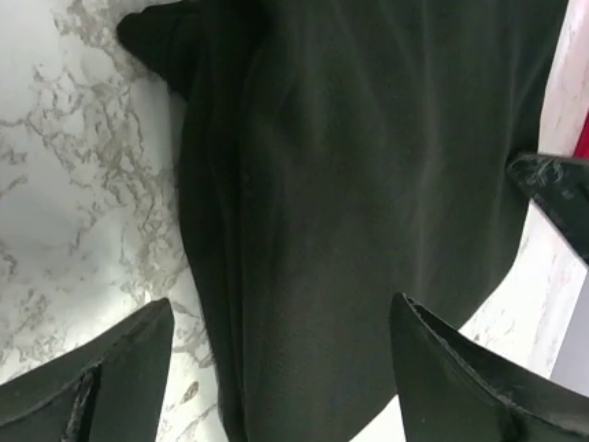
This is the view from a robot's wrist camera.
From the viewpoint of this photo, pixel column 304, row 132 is 16.8 cm away.
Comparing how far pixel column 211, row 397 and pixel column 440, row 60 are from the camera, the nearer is pixel column 211, row 397.
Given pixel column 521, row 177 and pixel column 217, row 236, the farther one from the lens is pixel column 521, row 177.
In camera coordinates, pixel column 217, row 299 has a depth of 17.6 cm.
